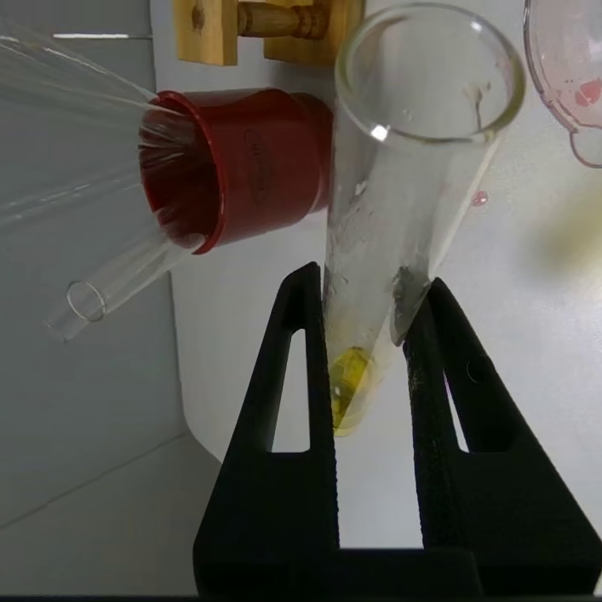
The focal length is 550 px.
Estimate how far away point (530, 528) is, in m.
0.071
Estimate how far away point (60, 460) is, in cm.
53.0
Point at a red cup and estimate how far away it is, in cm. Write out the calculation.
Pixel: (238, 184)
Edge pixels: (234, 90), (238, 239)
Span in the image = √((238 − 234)² + (239 − 90)²) = 149 px
Real span ≈ 7.4 cm
Distance from the camera = focal length × real span ÷ span in the image = 550 × 7.4 ÷ 149 = 27.3 cm
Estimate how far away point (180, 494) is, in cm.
67.0
